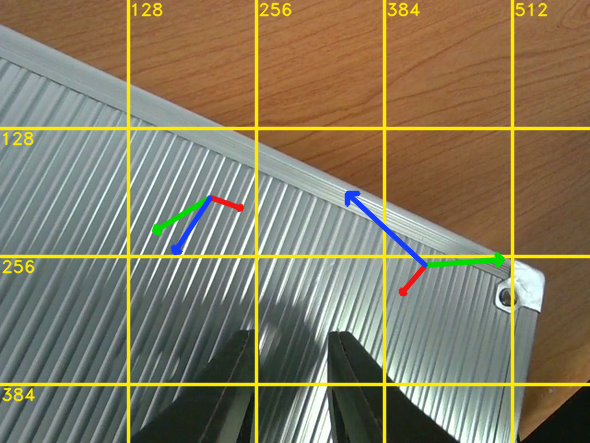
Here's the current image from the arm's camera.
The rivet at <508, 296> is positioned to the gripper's right.
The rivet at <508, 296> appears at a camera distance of 124 millimeters.
